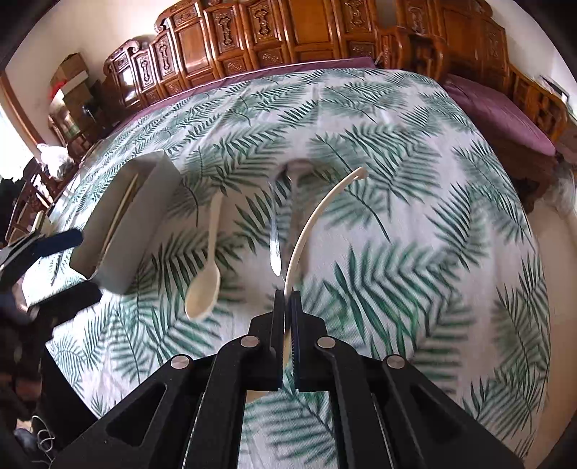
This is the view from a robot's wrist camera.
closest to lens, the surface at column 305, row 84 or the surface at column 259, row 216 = surface at column 259, row 216
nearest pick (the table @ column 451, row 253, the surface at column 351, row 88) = table @ column 451, row 253
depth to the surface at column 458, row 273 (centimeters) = 15.5
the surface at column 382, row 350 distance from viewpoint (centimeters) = 14.3
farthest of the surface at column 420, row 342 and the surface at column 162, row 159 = surface at column 162, row 159
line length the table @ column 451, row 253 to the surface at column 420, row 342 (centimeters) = 8.9
